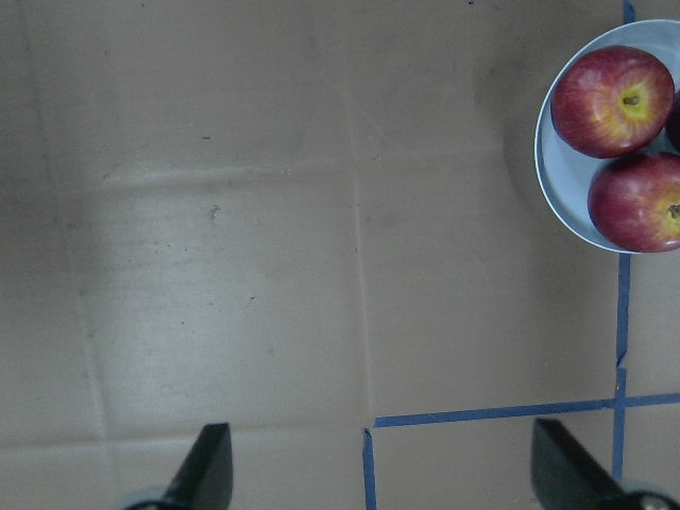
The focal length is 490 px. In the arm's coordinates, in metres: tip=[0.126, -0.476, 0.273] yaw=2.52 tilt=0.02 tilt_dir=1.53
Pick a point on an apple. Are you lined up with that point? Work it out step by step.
Apple: at (612, 100)
Where the gripper would land: (354, 284)
Offset right in the picture ≈ 0.176 m
Offset up in the picture ≈ 0.139 m
Picture right, in the arm's axes = (cos(yaw), sin(yaw)) = (cos(2.52), sin(2.52)) = (-0.813, 0.582)
Picture up, in the arm's axes = (-sin(yaw), cos(yaw)) = (-0.582, -0.813)
Move = offset right * picture right + offset up * picture up = 0.176 * (-0.813, 0.582) + 0.139 * (-0.582, -0.813) = (-0.224, -0.011) m
Goal = tip + move = (0.126, -0.476) + (-0.224, -0.011) = (-0.098, -0.487) m
Distance to move = sqrt((-0.224)^2 + (-0.011)^2) = 0.224 m
Lined up (within 0.02 m)? 0.224 >= 0.02, so no
